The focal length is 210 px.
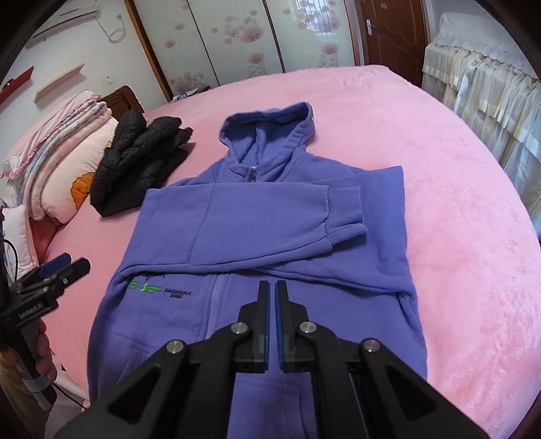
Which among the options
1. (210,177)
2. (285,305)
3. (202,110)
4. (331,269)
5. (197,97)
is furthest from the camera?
(197,97)

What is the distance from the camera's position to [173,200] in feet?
1.17

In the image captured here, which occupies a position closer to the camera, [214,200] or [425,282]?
[425,282]

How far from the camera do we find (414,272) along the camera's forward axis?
195 millimetres

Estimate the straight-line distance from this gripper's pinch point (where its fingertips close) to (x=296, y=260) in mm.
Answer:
110

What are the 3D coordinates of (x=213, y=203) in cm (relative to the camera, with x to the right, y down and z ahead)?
(-9.2, -4.6, 32.2)

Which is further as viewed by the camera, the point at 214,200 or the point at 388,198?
the point at 214,200

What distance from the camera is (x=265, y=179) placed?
342 mm

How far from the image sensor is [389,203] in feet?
0.77

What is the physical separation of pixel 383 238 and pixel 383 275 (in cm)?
4.7

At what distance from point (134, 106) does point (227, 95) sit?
1.11 meters

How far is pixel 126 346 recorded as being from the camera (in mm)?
208

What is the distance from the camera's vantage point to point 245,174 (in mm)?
359

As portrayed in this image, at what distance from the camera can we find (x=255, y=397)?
0.507 ft

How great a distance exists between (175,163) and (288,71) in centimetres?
174.3

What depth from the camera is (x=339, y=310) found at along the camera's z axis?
0.636ft

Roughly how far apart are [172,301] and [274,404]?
0.18 metres

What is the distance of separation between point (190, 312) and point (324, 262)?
17.2cm

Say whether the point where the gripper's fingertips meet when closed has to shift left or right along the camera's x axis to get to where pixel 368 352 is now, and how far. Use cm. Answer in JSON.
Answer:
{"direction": "right", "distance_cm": 3.4}

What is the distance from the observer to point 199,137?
59.2 cm

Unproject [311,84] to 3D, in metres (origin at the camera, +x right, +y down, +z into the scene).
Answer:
(0.177, -0.645, 0.722)

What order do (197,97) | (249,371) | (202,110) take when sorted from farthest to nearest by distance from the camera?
1. (197,97)
2. (202,110)
3. (249,371)

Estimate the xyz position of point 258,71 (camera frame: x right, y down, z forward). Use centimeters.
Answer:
(-11.6, -156.1, 155.6)

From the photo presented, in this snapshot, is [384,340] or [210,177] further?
[210,177]

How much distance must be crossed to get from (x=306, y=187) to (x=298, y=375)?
9.70 inches

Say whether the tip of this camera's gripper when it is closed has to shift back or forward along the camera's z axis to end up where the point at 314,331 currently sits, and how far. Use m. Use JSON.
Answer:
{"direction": "back", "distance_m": 0.055}

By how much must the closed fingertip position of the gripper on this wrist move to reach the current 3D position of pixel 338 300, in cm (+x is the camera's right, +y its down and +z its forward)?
(7.1, 3.6, 7.1)
